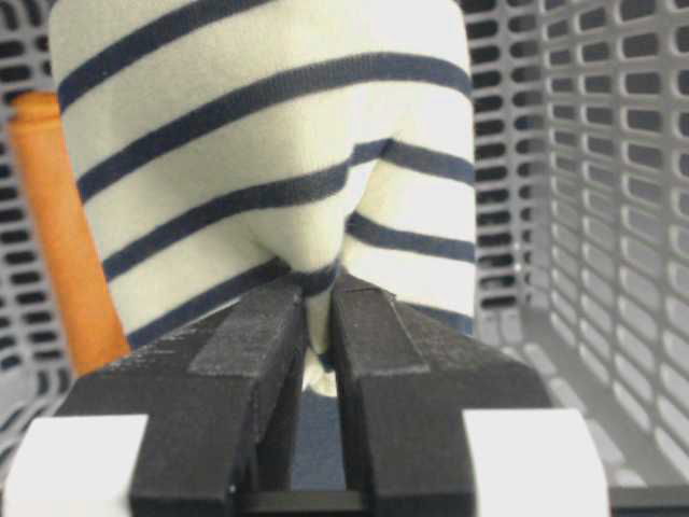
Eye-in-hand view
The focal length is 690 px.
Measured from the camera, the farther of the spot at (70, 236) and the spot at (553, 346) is the spot at (553, 346).
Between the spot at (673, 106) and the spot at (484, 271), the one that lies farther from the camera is the spot at (484, 271).
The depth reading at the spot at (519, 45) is 40 cm.
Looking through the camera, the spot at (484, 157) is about 43 cm away.
